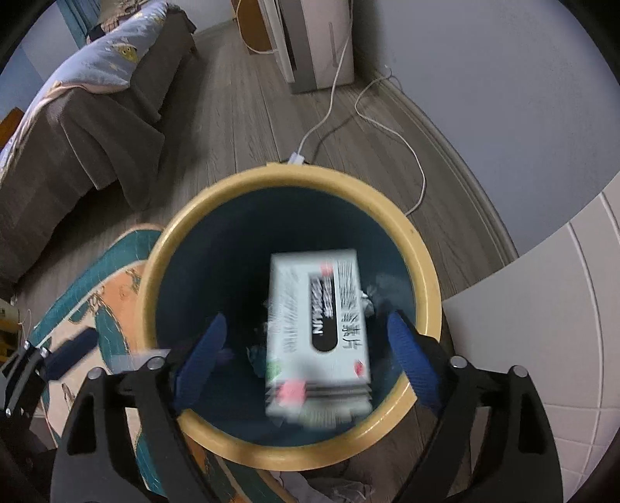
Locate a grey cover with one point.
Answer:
(78, 128)

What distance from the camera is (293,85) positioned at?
2.148 feet

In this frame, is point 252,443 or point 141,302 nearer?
point 252,443

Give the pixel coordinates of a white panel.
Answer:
(543,290)

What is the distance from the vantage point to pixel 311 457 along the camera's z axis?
4.67 inches

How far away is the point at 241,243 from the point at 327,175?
127mm

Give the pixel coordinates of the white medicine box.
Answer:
(302, 279)

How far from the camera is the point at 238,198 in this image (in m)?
0.221

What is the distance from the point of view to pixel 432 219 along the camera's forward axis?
1.458 feet

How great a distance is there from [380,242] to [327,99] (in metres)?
0.660

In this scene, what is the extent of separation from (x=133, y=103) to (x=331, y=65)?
65.8cm

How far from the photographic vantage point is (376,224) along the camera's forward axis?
19.4cm

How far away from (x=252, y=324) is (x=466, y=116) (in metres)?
0.541

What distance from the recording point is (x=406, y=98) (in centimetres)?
50.6

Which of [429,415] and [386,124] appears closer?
[429,415]

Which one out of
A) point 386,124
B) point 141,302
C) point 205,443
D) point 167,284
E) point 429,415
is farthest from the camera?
point 386,124

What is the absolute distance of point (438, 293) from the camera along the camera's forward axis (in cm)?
14.9

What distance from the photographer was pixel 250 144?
61.2 cm

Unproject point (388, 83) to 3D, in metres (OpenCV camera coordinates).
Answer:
(0.243, -0.506, 0.547)

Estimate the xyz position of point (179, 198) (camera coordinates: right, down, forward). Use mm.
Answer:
(-350, -151, 581)
